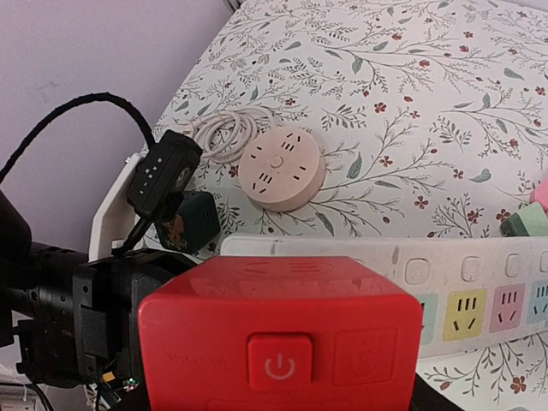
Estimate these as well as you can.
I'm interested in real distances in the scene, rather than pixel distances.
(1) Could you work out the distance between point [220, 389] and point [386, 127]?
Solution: 13.3 in
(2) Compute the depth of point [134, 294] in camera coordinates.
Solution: 5.2 in
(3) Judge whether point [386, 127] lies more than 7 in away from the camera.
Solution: Yes
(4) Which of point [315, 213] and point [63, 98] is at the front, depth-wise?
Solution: Point [315, 213]
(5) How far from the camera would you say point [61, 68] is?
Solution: 14.0 in
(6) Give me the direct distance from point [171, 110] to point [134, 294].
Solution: 18.0 in
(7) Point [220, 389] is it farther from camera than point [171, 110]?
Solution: No
